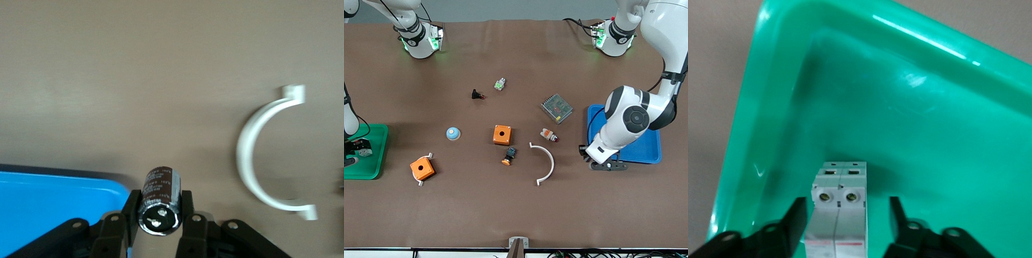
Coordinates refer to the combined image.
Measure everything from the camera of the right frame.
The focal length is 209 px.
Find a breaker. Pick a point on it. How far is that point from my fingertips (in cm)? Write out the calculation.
Where the fingertips would meet: at (847, 205), depth ≈ 16.4 cm
Breaker: at (839, 210), depth ≈ 13.4 cm
Ahead = object depth − fingertip depth = 13.4 − 16.4 = -3.0 cm
Right of the fingertips ≈ -0.3 cm
Down from the fingertips ≈ -0.8 cm
Total distance = √(ahead² + right² + down²) = √((-3.0)² + (-0.3)² + (-0.8)²) = 3.1 cm
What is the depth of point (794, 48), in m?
0.140
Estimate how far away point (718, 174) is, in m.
0.184
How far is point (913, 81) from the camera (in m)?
0.153
